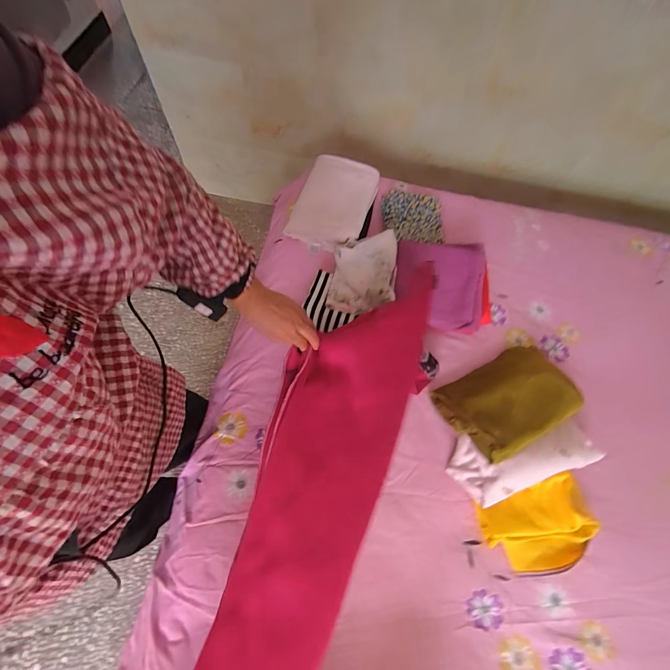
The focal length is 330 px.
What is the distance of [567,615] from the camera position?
0.583m

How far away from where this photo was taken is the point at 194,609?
0.563 metres

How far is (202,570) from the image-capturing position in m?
0.588

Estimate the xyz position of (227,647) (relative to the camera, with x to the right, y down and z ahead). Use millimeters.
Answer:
(-143, 416, 444)

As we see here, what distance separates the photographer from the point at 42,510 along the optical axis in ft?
0.723

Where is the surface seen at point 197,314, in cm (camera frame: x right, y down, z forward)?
(-54.6, -8.2, 132.8)

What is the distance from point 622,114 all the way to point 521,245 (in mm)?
515

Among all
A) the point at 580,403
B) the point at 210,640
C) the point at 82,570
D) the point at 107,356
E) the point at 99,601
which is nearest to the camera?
the point at 107,356

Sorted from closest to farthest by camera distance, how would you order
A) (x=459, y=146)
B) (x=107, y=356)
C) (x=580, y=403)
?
1. (x=107, y=356)
2. (x=580, y=403)
3. (x=459, y=146)

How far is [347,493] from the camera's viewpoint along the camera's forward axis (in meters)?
0.509

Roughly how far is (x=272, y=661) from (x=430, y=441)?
43.3 cm

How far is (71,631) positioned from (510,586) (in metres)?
1.168

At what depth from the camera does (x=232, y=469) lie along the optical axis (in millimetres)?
654

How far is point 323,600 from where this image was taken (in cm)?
46.5

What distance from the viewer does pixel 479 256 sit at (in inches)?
30.69

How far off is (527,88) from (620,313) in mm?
712

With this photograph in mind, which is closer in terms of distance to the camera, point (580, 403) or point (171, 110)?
point (580, 403)

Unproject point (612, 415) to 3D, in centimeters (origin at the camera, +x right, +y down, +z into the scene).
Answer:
(61.7, 18.0, 74.3)

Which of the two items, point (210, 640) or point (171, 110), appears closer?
point (210, 640)

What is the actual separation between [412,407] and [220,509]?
432mm

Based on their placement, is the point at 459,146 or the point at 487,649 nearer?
the point at 487,649

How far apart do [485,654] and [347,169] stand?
3.454ft

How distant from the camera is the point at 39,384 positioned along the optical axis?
0.203 meters
